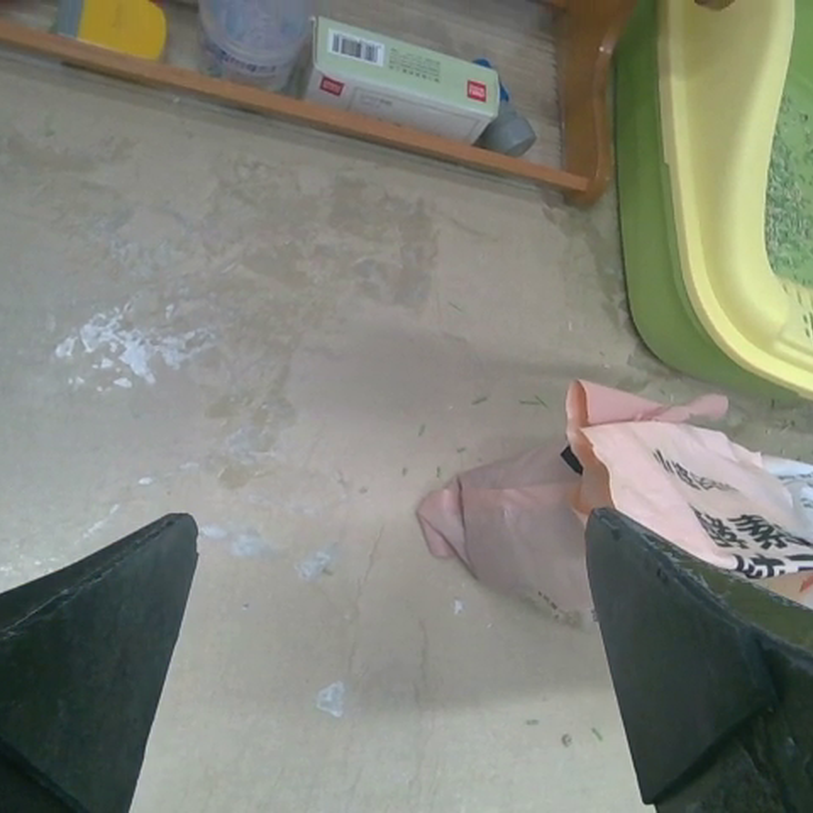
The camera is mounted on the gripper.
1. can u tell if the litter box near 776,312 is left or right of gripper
Right
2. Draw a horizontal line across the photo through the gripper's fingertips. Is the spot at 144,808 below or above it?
Below
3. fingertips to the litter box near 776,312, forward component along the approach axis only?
21.1 cm
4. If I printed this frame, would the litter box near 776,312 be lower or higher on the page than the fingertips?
Higher
